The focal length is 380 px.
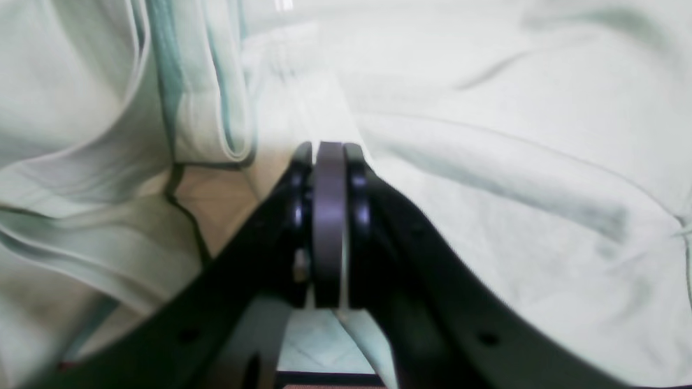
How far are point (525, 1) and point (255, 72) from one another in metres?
0.107

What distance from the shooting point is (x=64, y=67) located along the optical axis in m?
0.151

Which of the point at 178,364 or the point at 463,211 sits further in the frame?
the point at 463,211

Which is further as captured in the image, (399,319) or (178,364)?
(399,319)

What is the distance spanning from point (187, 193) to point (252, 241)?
10.9 cm

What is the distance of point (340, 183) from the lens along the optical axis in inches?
3.69

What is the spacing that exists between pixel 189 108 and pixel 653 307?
21.1cm

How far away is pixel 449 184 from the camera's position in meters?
0.154

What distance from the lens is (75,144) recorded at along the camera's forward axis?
15.4 centimetres

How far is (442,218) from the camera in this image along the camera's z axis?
15.8 centimetres

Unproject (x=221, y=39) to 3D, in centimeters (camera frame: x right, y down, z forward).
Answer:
(-4.4, -5.4, 13.4)

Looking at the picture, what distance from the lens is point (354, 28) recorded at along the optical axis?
153 millimetres

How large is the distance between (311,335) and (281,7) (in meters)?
0.147

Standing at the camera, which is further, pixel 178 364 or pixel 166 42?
pixel 166 42

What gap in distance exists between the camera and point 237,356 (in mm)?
61

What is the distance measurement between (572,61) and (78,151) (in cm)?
19.7

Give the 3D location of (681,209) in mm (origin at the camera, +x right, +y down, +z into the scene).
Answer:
(122, 6, 141)

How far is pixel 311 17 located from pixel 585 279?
155mm

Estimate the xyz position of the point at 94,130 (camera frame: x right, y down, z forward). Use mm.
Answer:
(-103, -26, 154)

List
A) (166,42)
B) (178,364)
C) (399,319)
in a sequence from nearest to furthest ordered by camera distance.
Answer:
1. (178,364)
2. (399,319)
3. (166,42)

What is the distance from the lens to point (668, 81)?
0.478ft

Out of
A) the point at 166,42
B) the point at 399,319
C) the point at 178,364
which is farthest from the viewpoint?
the point at 166,42

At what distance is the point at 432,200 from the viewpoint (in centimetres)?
15.7
